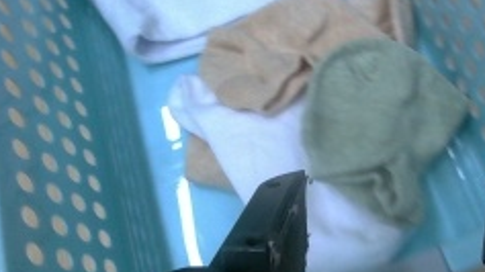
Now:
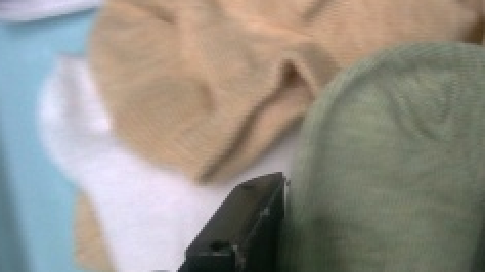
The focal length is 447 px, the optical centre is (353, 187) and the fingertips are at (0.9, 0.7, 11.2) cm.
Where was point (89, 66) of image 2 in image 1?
[198, 76]
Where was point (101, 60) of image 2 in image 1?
[207, 69]
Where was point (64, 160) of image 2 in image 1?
[184, 120]
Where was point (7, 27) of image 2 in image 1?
[149, 67]
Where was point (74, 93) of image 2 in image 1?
[190, 88]
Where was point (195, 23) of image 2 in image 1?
[253, 50]
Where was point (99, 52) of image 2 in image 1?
[206, 66]
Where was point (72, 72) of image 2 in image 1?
[189, 80]
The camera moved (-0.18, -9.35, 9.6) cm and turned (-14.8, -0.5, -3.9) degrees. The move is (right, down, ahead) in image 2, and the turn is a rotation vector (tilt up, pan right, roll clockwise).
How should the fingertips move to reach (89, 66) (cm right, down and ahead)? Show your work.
In image 1: (198, 76)
Lens distortion: small
Corrected for the turn = (198, 76) rotated by (14.8, 0.5, 3.9) degrees = (199, -69)
Disparity in y = -69 − 66 = -135 px
Pixels from centre = -69 − 187 = -256 px
Depth = (focal length × move down − pixels from centre × move ahead) / disparity = (447 × (-9.35) − (-256) × 9.6) / (-135) = (-4179.45 − (-2457.6)) / (-135) = -1721.85 / (-135) = 12.8 cm
Right of the camera = (x − centre x) × depth / focal length = (89 − 353) × 12.8 / 447 = -7.6 cm
Down from the camera = (y − centre y) × depth / focal length = (66 − 187) × 12.8 / 447 = -3.5 cm
From the fingertips = (right, down, depth) − fingertips = (-7.6, -3.5, 12.8) − (0.9, 0.7, 11.2) = (-8.5, -4.2, 1.6) cm
Would closing now pinch that exact spot? no
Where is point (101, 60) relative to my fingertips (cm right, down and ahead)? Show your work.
In image 1: (207, 69)
Lens distortion: small
Corrected for the turn = (207, 69) rotated by (14.8, 0.5, 3.9) degrees = (208, -77)
Disparity in y = -77 − 60 = -137 px
Pixels from centre = -77 − 187 = -264 px
Depth = (focal length × move down − pixels from centre × move ahead) / disparity = (447 × (-9.35) − (-264) × 9.6) / (-137) = (-4179.45 − (-2534.4)) / (-137) = -1645.05 / (-137) = 12.0 cm
Right of the camera = (x − centre x) × depth / focal length = (101 − 353) × 12.0 / 447 = -6.8 cm
Down from the camera = (y − centre y) × depth / focal length = (60 − 187) × 12.0 / 447 = -3.4 cm
From the fingertips = (right, down, depth) − fingertips = (-6.8, -3.4, 12.0) − (0.9, 0.7, 11.2) = (-7.7, -4.1, 0.8) cm
Would closing now pinch that exact spot? no
